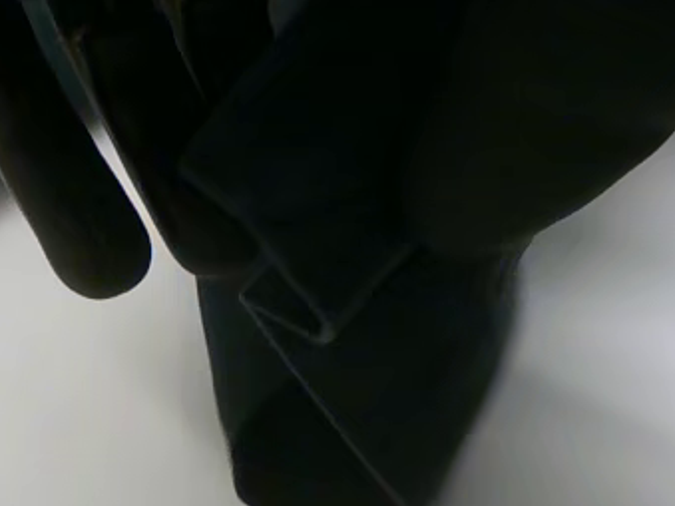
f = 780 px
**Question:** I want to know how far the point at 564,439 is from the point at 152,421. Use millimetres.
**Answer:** 121 mm.

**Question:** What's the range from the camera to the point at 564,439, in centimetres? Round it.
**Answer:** 19 cm.

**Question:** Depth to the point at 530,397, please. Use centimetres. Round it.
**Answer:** 20 cm.

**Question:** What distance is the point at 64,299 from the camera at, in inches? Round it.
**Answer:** 11 in.

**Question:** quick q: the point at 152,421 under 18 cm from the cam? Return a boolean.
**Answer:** False

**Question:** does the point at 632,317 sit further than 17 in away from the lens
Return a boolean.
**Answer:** False

